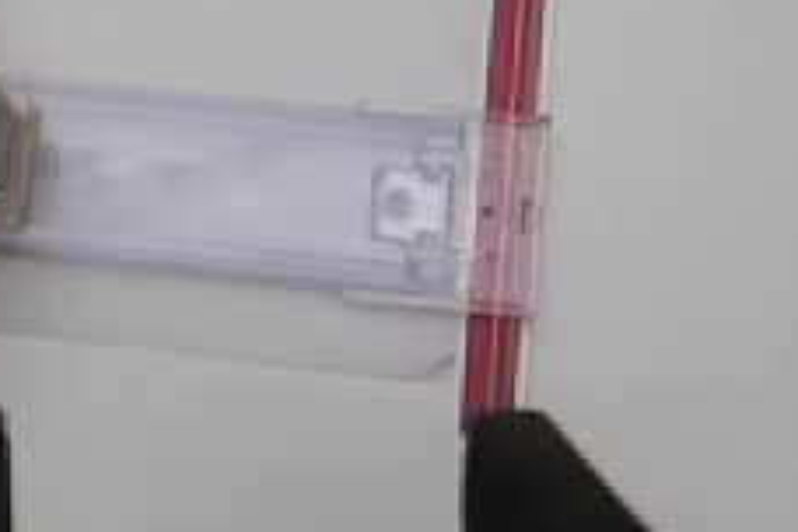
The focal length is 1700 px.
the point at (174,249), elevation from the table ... 0.0 inches
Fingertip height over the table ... 8.0 inches
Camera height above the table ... 12.9 inches
